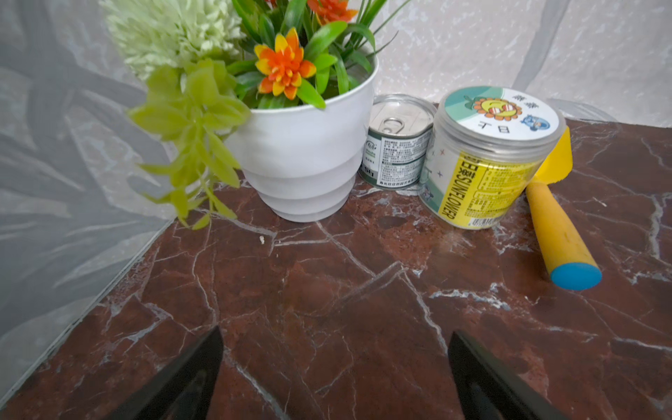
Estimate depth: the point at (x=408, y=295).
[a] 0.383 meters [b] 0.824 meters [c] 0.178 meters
[c] 0.178 meters
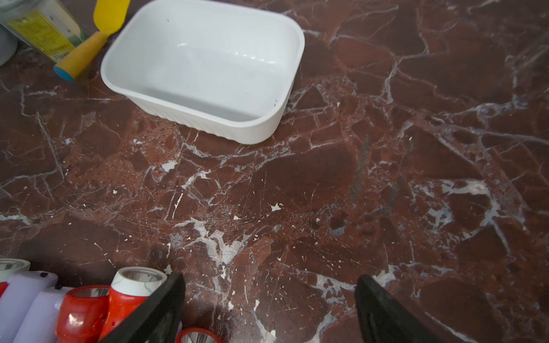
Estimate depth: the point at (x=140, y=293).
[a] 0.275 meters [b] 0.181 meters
[b] 0.181 meters
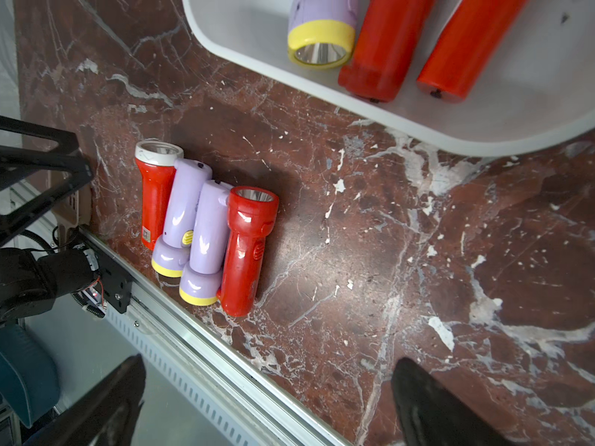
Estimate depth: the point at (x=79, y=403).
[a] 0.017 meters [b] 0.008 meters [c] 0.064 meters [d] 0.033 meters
[c] 0.064 meters
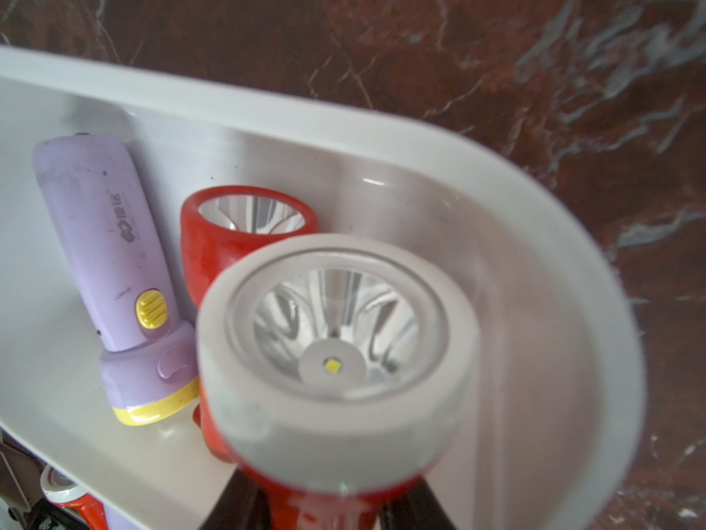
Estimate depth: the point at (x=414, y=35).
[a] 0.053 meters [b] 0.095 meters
[b] 0.095 meters
